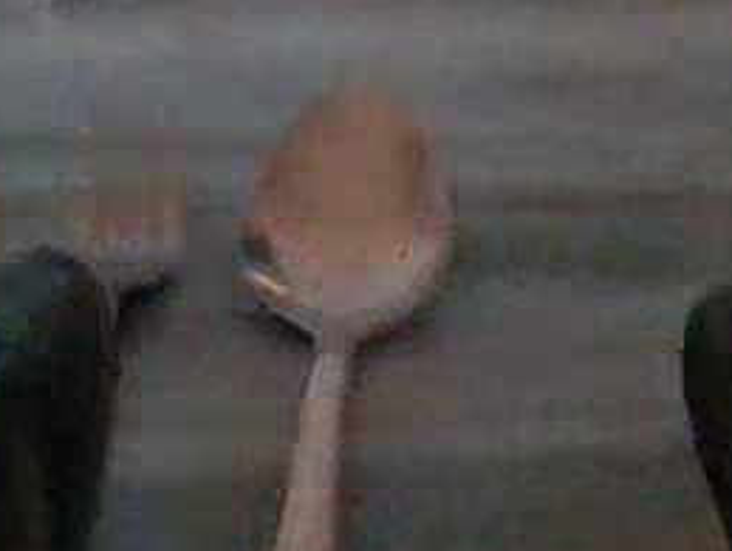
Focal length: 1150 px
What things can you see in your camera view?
I can see a spoon, what looks like part of a fork, a greyish surface, and my dark gripper fingers at the edges.
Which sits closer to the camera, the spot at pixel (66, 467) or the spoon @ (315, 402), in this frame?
The spot at pixel (66, 467)
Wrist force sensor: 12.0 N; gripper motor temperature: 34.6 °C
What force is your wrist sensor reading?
12.0 N
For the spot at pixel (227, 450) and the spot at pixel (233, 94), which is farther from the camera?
The spot at pixel (233, 94)
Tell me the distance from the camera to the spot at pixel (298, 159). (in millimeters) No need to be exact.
About 244 mm
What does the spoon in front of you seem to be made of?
It seems to be made of shiny metal.
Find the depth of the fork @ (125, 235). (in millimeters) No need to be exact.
About 230 mm
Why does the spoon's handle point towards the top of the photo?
It doesn't; the spoon's handle points towards the bottom of the photo.
